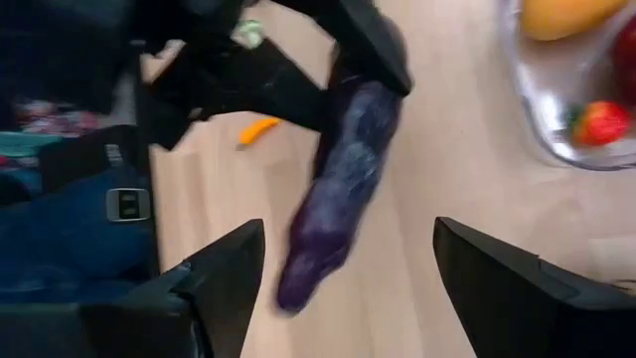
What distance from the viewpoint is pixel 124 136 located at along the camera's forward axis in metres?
0.660

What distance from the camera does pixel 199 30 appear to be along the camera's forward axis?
0.136 meters

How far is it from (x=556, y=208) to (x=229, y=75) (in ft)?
0.862

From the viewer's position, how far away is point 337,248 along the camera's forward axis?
0.118 metres

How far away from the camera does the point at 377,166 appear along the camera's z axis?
129 mm

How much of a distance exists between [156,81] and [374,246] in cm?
23.6

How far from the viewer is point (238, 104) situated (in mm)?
157

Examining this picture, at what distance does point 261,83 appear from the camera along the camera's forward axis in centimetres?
15.8

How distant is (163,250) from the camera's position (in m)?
0.443

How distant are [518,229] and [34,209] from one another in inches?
32.74

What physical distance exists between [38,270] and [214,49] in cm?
73.2

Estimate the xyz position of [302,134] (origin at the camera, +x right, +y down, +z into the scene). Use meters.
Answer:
(-0.016, -0.047, 0.355)

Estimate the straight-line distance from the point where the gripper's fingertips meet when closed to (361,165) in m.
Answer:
0.028

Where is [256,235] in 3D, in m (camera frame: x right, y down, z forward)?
(-0.017, 0.016, 0.093)

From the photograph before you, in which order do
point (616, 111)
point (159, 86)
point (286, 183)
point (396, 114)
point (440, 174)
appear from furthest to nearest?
point (286, 183), point (440, 174), point (616, 111), point (159, 86), point (396, 114)

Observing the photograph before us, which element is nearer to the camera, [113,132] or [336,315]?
[336,315]

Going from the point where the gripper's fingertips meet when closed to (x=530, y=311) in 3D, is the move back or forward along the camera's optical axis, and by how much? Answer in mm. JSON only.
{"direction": "back", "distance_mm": 45}

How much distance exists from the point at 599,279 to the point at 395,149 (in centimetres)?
18.6

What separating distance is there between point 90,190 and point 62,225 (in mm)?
97

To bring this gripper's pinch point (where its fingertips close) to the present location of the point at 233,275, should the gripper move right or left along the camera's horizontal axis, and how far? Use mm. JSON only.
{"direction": "left", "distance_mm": 31}

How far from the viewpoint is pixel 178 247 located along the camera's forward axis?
0.430m

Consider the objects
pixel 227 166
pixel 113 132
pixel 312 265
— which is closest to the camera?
pixel 312 265

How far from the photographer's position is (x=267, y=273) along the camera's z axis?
366 millimetres

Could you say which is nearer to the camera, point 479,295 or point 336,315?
point 479,295

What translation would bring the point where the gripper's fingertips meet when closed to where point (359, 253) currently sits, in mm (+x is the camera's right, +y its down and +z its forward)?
(31, 56, 213)

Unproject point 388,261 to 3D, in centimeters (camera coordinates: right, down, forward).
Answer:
(6.8, 7.9, 30.9)

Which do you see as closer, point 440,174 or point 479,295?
point 479,295
